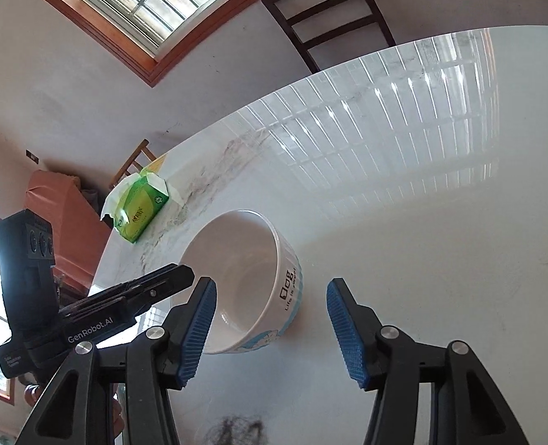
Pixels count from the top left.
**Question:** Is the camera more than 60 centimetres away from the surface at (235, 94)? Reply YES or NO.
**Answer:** YES.

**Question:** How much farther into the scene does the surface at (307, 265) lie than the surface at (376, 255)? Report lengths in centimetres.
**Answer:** 3 centimetres.

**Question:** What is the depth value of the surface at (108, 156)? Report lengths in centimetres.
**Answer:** 155 centimetres.

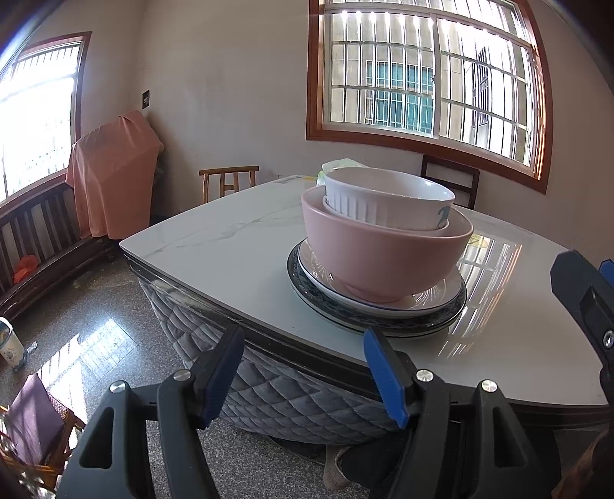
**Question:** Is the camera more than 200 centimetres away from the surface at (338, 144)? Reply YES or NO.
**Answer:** NO.

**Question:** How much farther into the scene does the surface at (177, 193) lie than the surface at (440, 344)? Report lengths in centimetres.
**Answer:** 179 centimetres.

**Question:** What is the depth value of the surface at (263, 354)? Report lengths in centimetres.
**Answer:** 23 centimetres.

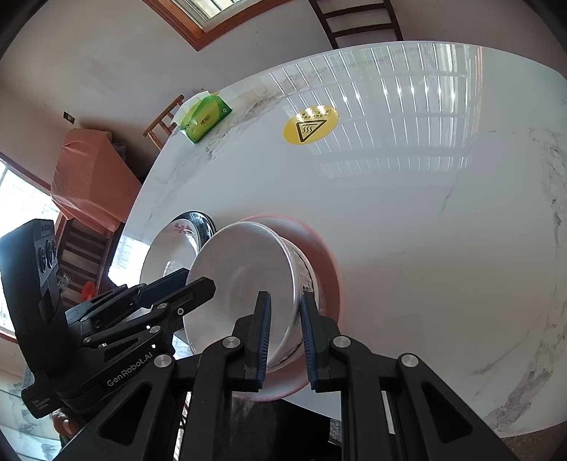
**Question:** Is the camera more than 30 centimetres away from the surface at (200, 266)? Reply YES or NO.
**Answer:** NO.

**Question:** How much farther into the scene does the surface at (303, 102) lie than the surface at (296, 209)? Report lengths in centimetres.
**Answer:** 10 centimetres.

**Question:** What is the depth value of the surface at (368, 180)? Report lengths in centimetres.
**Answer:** 25 centimetres.

